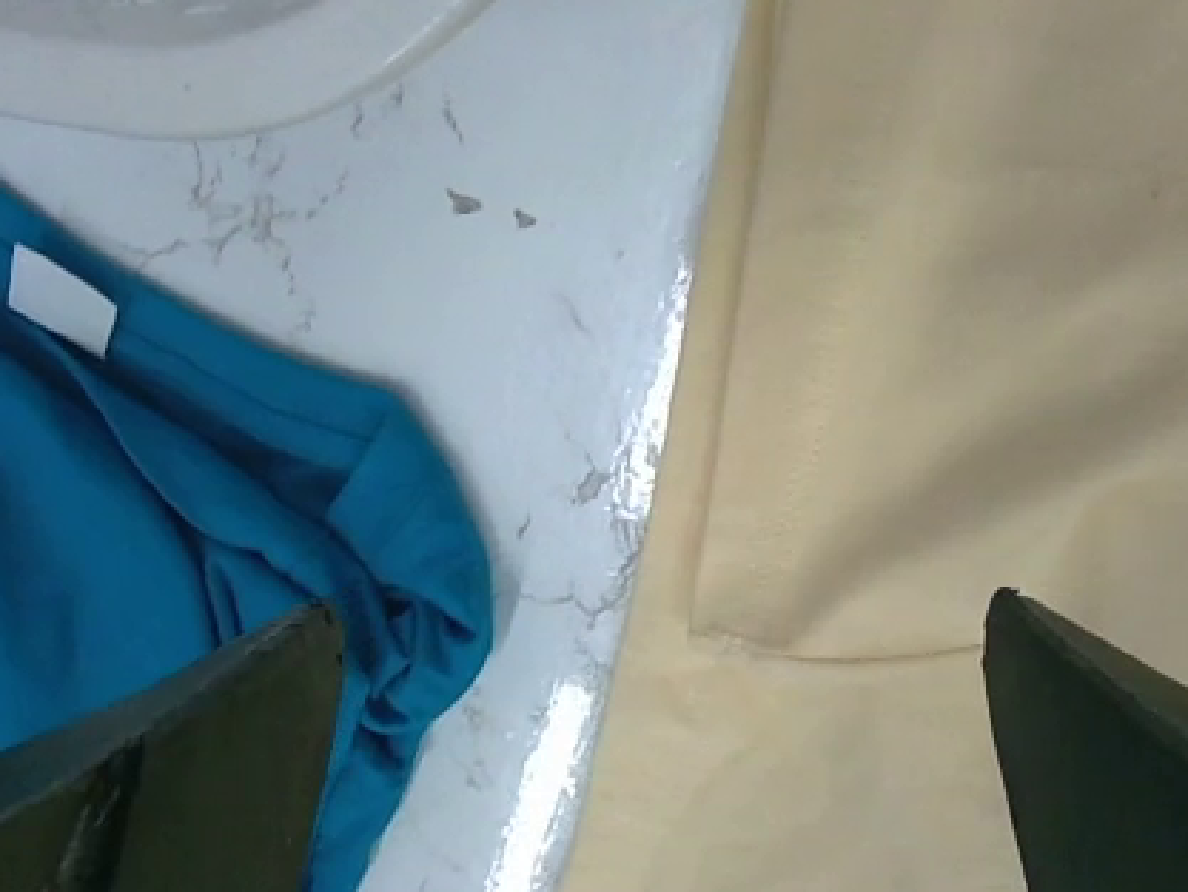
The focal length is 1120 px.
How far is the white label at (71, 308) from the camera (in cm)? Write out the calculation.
Actual size ≈ 2.6 cm
Endpoints: (12, 274), (111, 331)
Size in pixels = √((111 - 12)² + (331 - 274)²) = 114 px
Depth = focal length × actual size / size in pixels = 1120 × 2.6 / 114 = 25.5 cm
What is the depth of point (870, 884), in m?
0.285
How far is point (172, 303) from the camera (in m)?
0.258
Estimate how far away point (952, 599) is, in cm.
24.3
